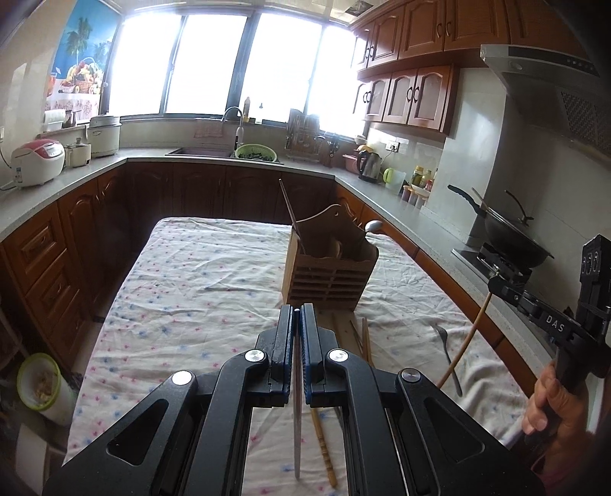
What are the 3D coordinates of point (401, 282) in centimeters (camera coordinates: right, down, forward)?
(28.2, 8.5, 57.2)

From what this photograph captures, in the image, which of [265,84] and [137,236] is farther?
[265,84]

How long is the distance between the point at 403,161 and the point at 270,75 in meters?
1.397

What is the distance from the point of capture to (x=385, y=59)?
3.607 feet

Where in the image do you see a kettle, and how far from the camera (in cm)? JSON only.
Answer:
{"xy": [369, 166], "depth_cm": 159.5}

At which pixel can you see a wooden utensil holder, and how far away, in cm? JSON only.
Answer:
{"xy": [328, 273], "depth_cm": 38.9}

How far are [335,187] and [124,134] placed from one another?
1.906m

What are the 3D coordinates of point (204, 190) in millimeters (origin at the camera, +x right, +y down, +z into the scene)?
(-579, -385, 1410)

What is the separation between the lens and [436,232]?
875 mm

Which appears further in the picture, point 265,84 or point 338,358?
point 265,84

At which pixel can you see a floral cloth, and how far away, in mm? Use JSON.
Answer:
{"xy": [191, 286], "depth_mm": 413}

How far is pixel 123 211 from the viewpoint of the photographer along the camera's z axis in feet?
4.162

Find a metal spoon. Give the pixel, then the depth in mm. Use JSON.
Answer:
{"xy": [372, 228], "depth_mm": 425}

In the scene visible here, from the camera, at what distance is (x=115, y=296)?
1.116 meters

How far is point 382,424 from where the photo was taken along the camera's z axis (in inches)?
1.68

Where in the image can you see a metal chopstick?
(297, 412)

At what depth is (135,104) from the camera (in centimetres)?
152.5

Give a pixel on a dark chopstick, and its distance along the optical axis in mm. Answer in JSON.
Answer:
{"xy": [291, 214], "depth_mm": 386}

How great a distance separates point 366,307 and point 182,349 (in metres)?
0.355

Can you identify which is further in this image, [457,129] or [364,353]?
[457,129]

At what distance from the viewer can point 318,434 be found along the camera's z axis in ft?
0.726

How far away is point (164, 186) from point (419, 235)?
146.3cm

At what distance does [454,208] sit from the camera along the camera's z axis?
92.1 centimetres
